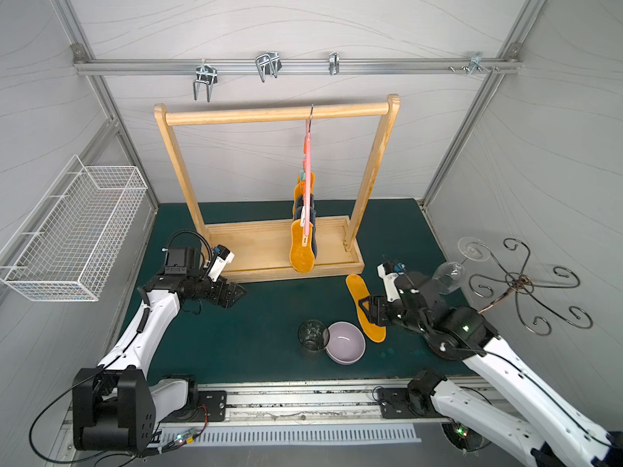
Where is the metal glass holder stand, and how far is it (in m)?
(521, 283), 0.630 m
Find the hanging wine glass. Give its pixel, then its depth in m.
(473, 248), 0.680 m
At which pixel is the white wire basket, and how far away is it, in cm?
(94, 209), 77.6 cm
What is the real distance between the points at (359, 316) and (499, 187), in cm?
58.4
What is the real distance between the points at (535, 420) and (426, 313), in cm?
20.4
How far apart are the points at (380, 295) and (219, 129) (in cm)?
75.8
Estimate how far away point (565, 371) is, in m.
0.49
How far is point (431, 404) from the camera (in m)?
0.65
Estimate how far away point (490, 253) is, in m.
0.68
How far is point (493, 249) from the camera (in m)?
0.69
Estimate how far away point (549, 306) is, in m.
0.59
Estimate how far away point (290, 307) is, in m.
0.97
